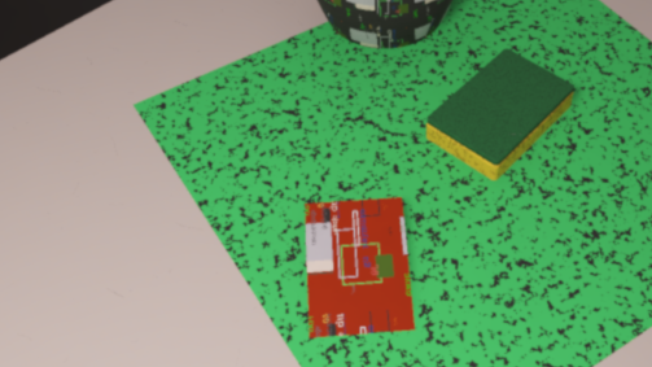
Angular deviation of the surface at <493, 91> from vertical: 90°
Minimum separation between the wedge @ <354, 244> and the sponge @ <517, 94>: 0.069m
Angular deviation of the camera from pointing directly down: 39°
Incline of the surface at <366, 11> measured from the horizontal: 81°
